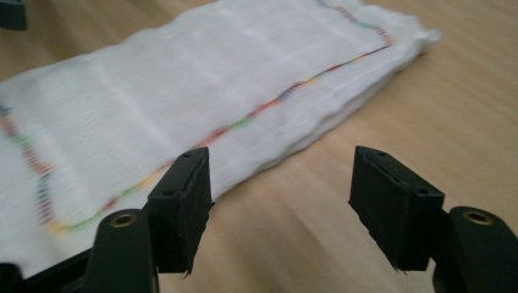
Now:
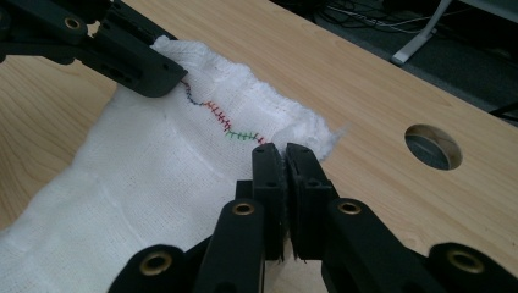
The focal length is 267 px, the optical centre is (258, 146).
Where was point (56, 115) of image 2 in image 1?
out of view
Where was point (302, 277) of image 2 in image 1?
[446, 62]
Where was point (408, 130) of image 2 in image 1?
out of view
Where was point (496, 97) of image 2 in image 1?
out of view
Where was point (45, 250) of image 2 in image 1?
out of view
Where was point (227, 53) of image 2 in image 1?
out of view
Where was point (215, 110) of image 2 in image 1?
moved
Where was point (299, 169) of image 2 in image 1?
on the gripper
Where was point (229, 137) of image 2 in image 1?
moved
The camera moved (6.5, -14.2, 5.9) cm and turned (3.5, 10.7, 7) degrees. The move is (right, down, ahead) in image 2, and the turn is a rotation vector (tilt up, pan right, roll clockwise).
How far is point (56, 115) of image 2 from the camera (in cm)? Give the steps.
Match in image 1: out of view, so can't triangulate
Depth ≈ 20.8 cm
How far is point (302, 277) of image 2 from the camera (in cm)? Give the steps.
Match in image 1: (446, 62)
Lens distortion: small
With the camera's turn undone = (446, 62) rotated by (-3.5, -10.7, -7) degrees = (368, 70)
Disparity in y = 70 - 277 = -207 px
Pixels from centre = 70 - 146 = -76 px
Depth = (focal length * move down - pixels from centre * move ahead) / disparity = (267 * (-14.2) - (-76) * 5.9) / (-207) = (-3791.4 - (-448.4)) / (-207) = -3343 / (-207) = 16.1 cm
